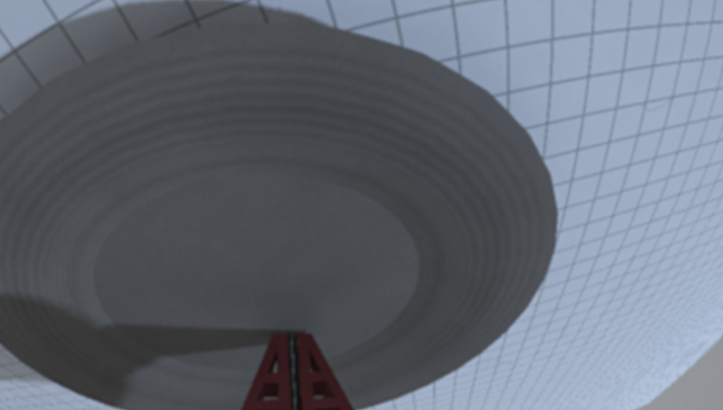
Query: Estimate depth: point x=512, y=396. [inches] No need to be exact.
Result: roughly 10 in
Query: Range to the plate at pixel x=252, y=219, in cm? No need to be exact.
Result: roughly 10 cm
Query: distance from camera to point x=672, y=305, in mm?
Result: roughly 207 mm
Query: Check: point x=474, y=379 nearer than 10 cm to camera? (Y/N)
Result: N
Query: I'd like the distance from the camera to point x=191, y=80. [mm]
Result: roughly 60 mm
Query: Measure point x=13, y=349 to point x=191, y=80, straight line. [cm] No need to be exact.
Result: roughly 11 cm
